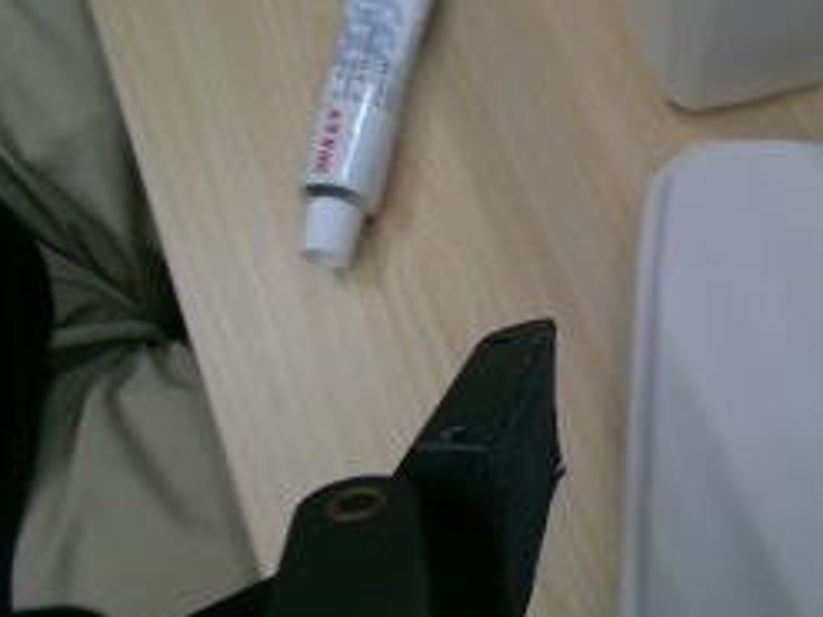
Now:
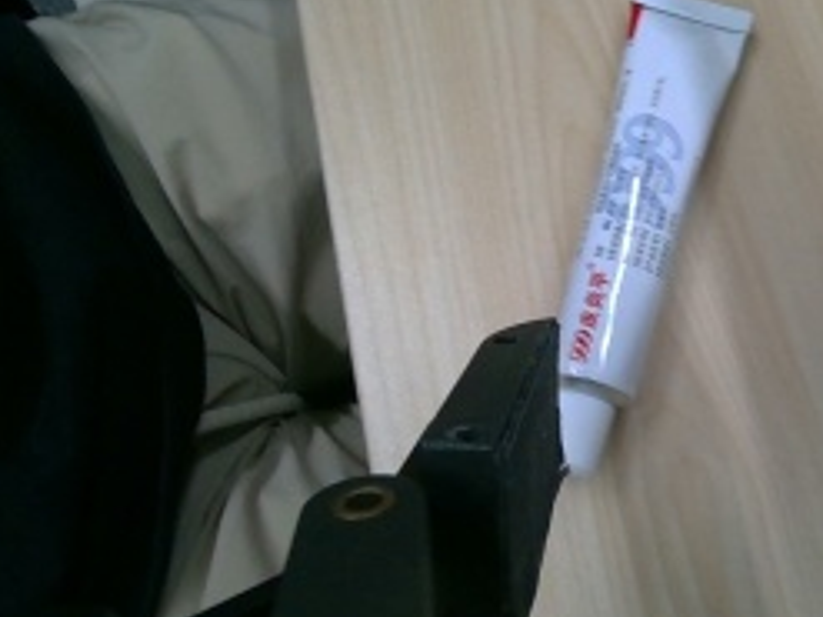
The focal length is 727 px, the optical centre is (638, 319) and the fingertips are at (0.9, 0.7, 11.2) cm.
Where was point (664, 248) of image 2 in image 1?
[390, 90]
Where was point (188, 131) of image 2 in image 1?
out of view
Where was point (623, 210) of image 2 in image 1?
[352, 63]
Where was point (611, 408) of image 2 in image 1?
[359, 213]
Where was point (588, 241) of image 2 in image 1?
[327, 88]
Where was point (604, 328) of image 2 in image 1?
[345, 149]
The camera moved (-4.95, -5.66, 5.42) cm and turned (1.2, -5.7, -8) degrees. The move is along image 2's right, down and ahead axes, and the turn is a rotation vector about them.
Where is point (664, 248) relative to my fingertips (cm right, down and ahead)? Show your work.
In image 1: (390, 90)
Lens distortion: small
Without the rotation = (390, 90) rotated by (-1.2, 5.7, 8) degrees = (501, 86)
Shift in x = 501 − 664 = -163 px
Pixels from centre = 501 − 638 = -137 px
Depth = (focal length × move right − pixels from centre × move ahead) / shift = (727 × (-4.95) − (-137) × 5.42) / (-163) = (-3598.65 − (-742.54)) / (-163) = -2856.11 / (-163) = 17.5 cm
Right of the camera = (x − centre x) × depth / focal length = (664 − 638) × 17.5 / 727 = 0.6 cm
Down from the camera = (y − centre y) × depth / focal length = (248 − 319) × 17.5 / 727 = -1.7 cm
From the fingertips = (right, down, depth) − fingertips = (0.6, -1.7, 17.5) − (0.9, 0.7, 11.2) = (-0.3, -2.4, 6.3) cm
Is that point where the fingertips would close? no
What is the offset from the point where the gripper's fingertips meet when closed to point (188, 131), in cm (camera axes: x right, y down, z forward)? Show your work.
In image 1: out of view, so can't triangulate
Estimated depth ≈ 28.1 cm
Right of the camera ≈ -17.6 cm
Down from the camera ≈ -7.3 cm
From the fingertips = (right, down, depth) − fingertips = (-17.6, -7.3, 28.1) − (0.9, 0.7, 11.2) = (-18.5, -8.0, 16.9) cm
Is that point where the fingertips would close? no
